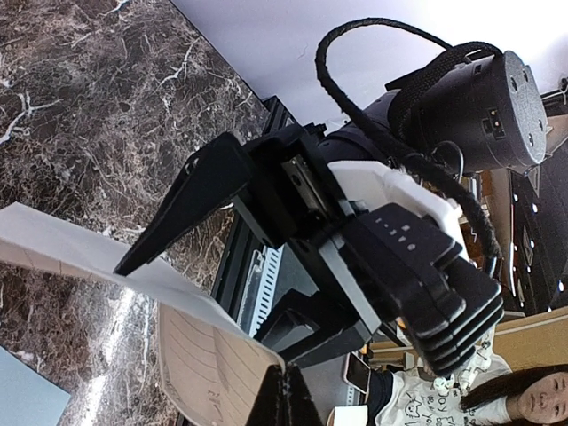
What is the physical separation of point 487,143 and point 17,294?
368 millimetres

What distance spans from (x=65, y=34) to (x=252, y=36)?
0.408 m

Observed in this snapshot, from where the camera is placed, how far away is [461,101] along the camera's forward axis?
4.65 inches

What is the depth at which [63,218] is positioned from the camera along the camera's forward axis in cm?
26.5

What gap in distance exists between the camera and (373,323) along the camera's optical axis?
14.7 centimetres

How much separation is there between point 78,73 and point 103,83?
3.9 centimetres

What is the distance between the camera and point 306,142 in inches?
4.95

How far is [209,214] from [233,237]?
36.1 cm

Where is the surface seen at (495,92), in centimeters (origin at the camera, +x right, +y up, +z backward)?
(9.5, 5.3, -10.2)

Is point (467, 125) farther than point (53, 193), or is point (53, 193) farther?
point (53, 193)

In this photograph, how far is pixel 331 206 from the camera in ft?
0.446

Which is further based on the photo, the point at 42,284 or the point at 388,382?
the point at 388,382

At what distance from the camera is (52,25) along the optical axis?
0.276 meters

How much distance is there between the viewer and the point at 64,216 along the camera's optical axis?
0.267 m

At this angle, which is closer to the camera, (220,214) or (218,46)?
(220,214)

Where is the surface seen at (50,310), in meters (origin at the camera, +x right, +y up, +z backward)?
(-0.220, -0.093, -0.229)

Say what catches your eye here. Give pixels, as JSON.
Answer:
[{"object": "thick black cable", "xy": [343, 97]}, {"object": "white block", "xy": [390, 191]}]

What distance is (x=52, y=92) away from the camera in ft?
0.901
